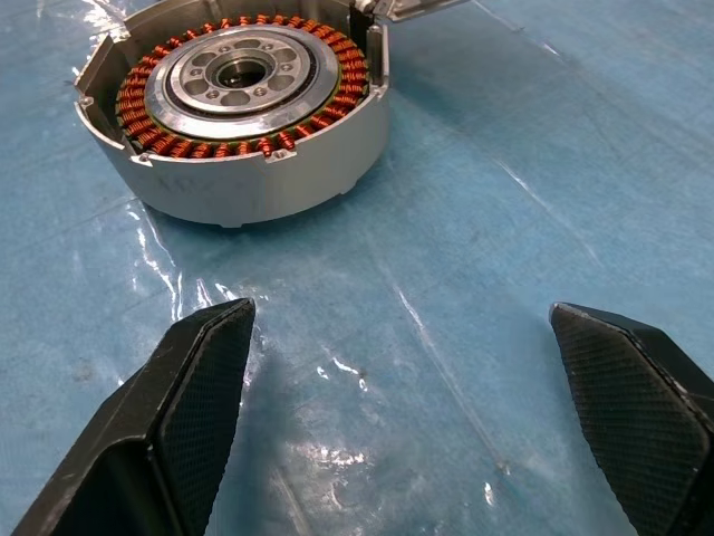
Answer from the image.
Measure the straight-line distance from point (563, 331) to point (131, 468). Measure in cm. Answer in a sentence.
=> Point (563, 331) and point (131, 468) are 8.8 centimetres apart.
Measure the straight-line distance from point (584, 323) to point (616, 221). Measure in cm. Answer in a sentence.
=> Point (584, 323) and point (616, 221) are 6.3 centimetres apart.
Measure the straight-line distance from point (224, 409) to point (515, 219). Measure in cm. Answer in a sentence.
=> Point (224, 409) and point (515, 219) are 10.1 centimetres apart.
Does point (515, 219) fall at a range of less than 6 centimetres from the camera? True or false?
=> False
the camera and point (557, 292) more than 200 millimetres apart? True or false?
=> False
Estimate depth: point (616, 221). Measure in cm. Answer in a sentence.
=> Measured from the camera, point (616, 221) is 13.4 centimetres away.
